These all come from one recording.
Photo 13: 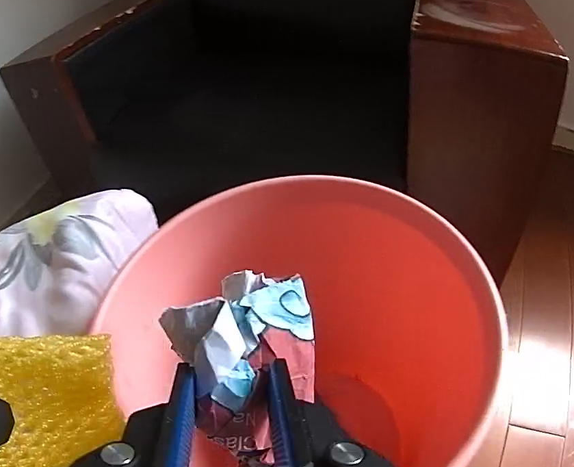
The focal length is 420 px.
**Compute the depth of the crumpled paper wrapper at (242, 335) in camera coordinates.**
11.5 centimetres

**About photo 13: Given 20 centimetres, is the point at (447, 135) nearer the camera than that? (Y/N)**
N

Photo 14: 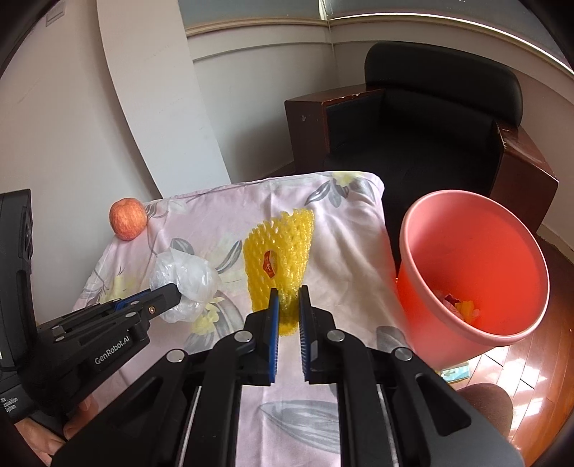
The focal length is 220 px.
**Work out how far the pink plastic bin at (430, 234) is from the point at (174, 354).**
34.8 centimetres

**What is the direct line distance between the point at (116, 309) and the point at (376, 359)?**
17.1 centimetres

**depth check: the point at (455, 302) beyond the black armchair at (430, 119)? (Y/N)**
N

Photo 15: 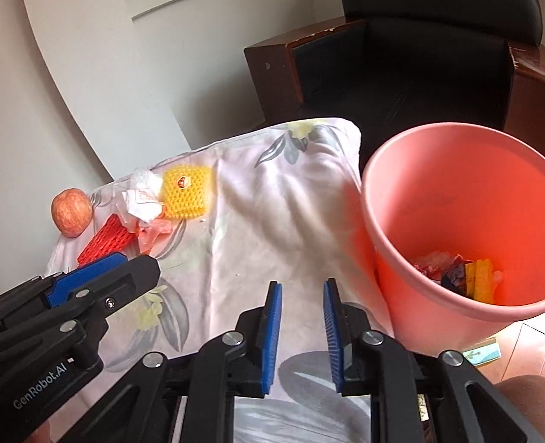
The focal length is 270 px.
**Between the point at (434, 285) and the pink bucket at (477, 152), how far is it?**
20.8 centimetres

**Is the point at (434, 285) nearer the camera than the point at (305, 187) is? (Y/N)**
Y

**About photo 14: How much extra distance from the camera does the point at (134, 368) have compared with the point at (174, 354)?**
11.3 centimetres

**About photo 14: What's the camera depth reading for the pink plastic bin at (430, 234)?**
28.9 centimetres

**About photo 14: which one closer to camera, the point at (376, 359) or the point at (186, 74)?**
the point at (376, 359)

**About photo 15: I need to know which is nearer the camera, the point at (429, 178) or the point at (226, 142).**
the point at (429, 178)

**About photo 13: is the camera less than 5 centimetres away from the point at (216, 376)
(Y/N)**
N

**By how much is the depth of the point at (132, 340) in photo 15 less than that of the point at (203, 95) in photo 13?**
54.3 centimetres

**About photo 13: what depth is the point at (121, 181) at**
66.2 centimetres

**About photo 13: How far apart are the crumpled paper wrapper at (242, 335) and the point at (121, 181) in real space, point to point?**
61.8 centimetres

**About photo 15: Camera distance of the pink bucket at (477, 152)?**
23.1 centimetres

